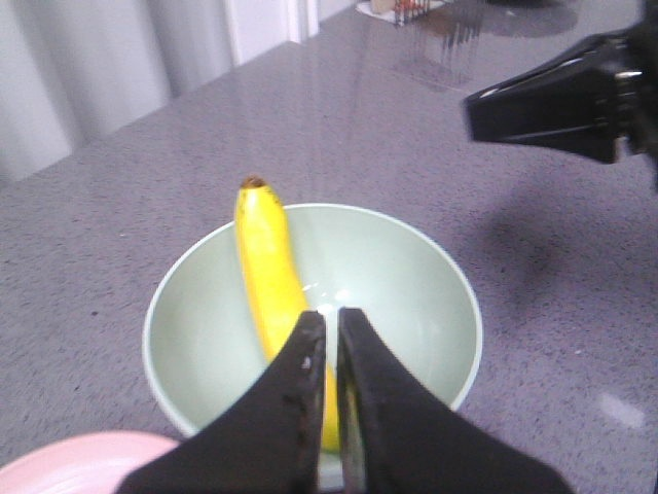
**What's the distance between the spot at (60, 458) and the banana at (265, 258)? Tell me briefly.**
That's roughly 6.8 inches.

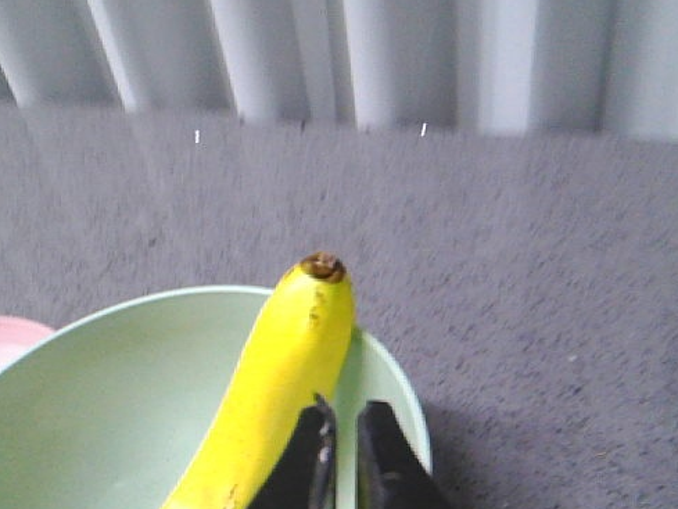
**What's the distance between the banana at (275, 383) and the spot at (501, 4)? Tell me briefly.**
That's roughly 15.6 inches.

